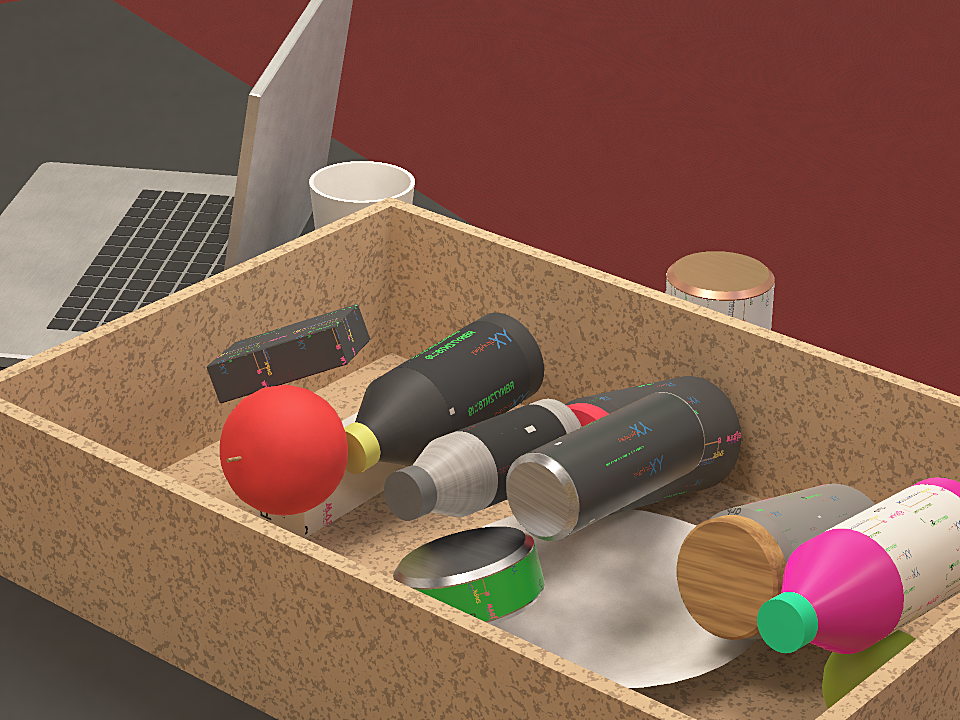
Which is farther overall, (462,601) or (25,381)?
(25,381)

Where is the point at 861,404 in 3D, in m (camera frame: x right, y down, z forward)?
(0.240, 0.028, 1.618)

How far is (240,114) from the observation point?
2309 millimetres

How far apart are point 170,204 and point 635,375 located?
1.722 feet

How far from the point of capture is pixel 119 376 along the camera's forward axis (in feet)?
5.450

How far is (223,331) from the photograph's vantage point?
5.670 ft

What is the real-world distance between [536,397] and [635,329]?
0.114 meters

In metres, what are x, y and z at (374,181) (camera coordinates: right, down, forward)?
(-0.079, -0.133, 1.920)

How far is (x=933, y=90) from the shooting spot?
14.299ft

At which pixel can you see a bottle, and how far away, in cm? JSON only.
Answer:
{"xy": [869, 573], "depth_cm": 137.9}

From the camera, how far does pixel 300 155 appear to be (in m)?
1.975

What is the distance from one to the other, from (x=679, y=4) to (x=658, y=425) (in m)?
3.296

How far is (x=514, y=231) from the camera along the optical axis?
3807 mm

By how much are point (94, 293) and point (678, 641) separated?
617 millimetres

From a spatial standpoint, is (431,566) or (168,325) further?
(168,325)

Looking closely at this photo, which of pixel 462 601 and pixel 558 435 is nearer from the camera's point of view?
pixel 462 601

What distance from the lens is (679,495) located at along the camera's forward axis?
166.0cm

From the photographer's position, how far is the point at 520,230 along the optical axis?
381.1cm
